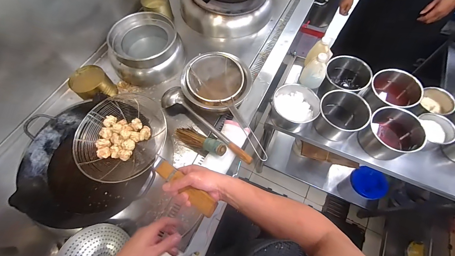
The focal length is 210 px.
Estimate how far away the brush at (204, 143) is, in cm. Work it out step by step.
Edge pixels: (175, 130), (225, 152)
Physical span across the line of sight ≈ 21.7 cm
Span in pixels = √((225 - 175)² + (152 - 130)²) = 55 px
Distance from the camera = focal length × physical span / span in pixels = 210 × 21.7 / 55 = 82.9 cm
